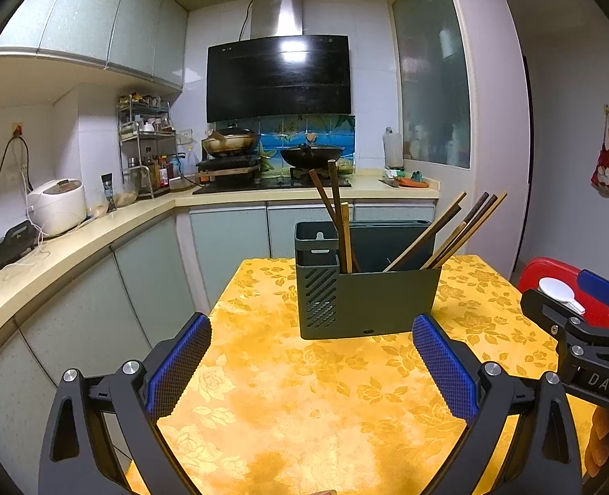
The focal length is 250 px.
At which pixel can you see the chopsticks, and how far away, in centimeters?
(454, 247), 30.5 centimeters

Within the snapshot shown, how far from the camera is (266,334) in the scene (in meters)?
0.381

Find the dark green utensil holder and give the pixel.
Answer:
(368, 302)

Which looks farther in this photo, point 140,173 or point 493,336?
point 140,173

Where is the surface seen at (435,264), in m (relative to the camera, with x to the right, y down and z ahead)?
(0.189, 0.025, 0.329)

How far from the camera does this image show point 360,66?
4.096ft

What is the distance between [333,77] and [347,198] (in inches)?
30.58

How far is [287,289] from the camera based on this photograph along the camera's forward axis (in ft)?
1.666

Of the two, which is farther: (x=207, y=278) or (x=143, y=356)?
(x=207, y=278)

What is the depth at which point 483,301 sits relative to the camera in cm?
40.5

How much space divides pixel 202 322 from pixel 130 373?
4.2 centimetres

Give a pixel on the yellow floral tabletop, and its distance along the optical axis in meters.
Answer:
(311, 424), 0.229 meters

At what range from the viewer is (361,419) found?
0.231 metres

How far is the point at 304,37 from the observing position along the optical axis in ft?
3.532

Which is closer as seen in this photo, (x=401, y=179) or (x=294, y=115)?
(x=401, y=179)

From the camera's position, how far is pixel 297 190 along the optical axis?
1.003 m

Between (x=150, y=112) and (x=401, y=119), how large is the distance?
1.544 meters

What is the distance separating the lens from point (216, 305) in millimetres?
455

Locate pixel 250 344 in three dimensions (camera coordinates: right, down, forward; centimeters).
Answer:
(-8.4, 14.8, 35.9)

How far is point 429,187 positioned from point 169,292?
1280 millimetres
